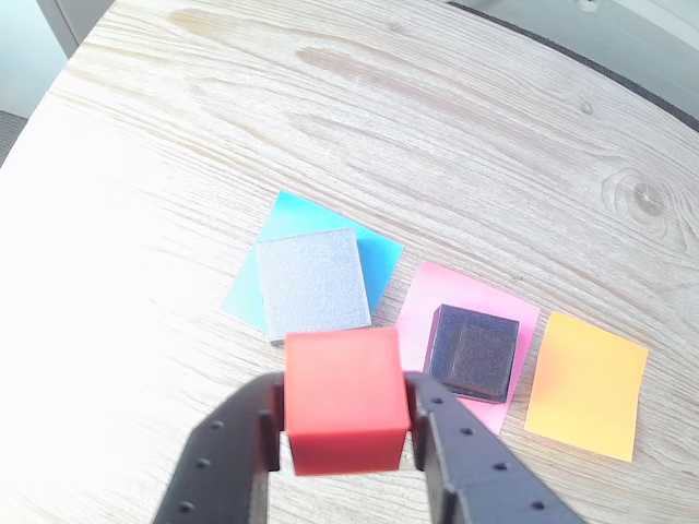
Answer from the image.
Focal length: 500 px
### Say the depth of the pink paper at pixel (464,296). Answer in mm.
380 mm

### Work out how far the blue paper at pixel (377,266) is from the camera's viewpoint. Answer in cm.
39.1 cm

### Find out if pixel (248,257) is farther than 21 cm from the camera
Yep

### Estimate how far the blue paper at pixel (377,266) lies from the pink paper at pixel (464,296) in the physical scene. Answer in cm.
7.3 cm

